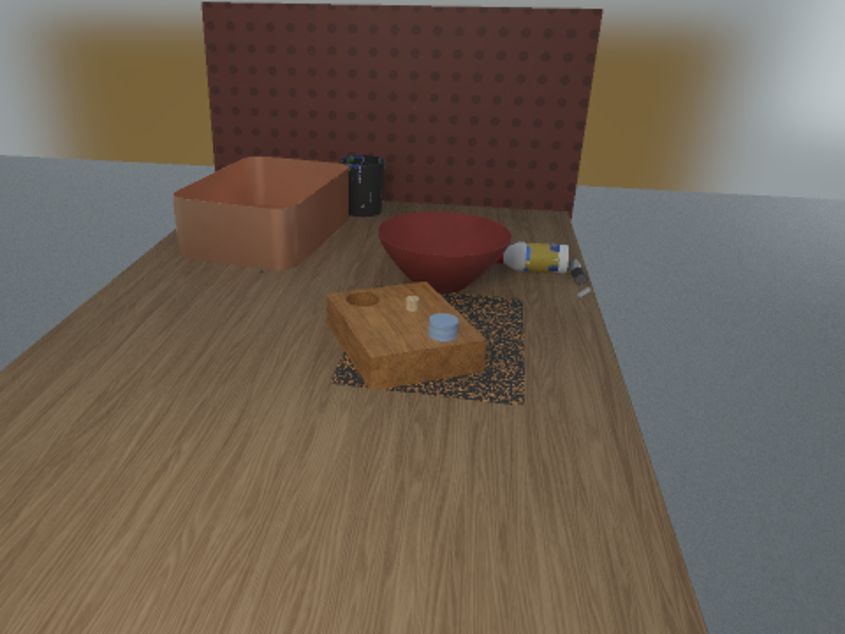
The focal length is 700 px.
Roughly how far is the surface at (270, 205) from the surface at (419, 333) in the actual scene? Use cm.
roughly 78.8 centimetres
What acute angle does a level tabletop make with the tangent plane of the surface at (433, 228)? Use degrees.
roughly 59 degrees
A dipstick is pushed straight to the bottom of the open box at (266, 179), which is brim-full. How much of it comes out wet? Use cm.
roughly 11.3 centimetres
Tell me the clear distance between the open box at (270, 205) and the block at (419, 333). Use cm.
roughly 23.5 centimetres
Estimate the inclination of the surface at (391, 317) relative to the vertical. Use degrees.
roughly 90 degrees
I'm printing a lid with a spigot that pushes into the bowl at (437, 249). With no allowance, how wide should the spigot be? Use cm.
roughly 22.4 centimetres
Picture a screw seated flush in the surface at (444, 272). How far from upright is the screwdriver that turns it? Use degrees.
roughly 55 degrees
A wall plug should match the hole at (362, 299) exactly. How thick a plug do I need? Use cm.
roughly 5.1 centimetres
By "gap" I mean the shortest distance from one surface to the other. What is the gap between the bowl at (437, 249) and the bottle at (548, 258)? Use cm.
roughly 3.4 centimetres
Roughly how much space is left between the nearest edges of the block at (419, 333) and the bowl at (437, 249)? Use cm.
roughly 2.3 centimetres
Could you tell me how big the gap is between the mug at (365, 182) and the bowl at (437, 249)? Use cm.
roughly 27.3 centimetres
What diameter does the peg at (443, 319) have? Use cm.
roughly 3.9 centimetres
